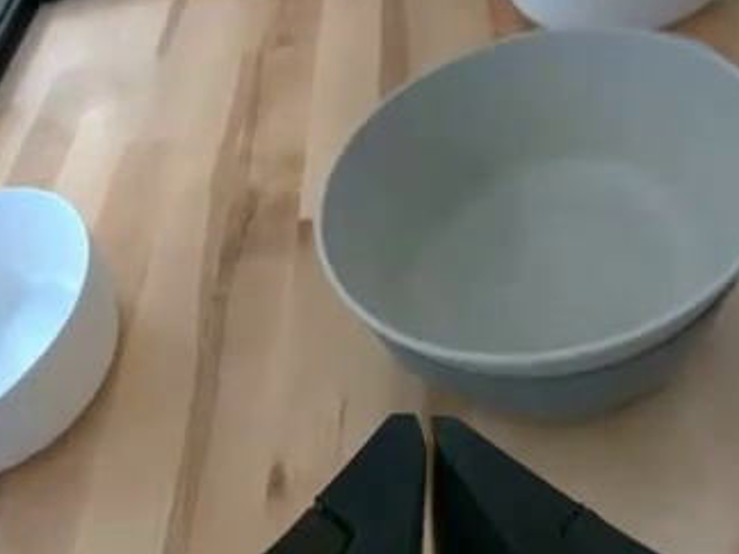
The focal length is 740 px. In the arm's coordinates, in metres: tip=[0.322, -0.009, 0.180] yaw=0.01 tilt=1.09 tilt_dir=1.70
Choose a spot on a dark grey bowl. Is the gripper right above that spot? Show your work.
Dark grey bowl: pixel (589, 393)
Going straight down, the gripper lands: below the image
Offset right in the image ≈ 0.044 m
Offset up in the image ≈ 0.102 m
Image right, in the arm's axes = (cos(yaw), sin(yaw)) = (cos(0.01), sin(0.01)) = (1.000, 0.010)
Image up, in the arm's axes = (-sin(yaw), cos(yaw)) = (-0.010, 1.000)
Move = offset right × image right + offset up × image up = 0.044 × (1.000, 0.010) + 0.102 × (-0.010, 1.000) = (0.043, 0.102) m
Target = tip + move = (0.322, -0.009) + (0.043, 0.102) = (0.365, 0.093) m
Length of the move = √(0.043² + 0.102²) = 0.111 m
Lined up (within 0.02 m)? 0.111 ≥ 0.02, so no
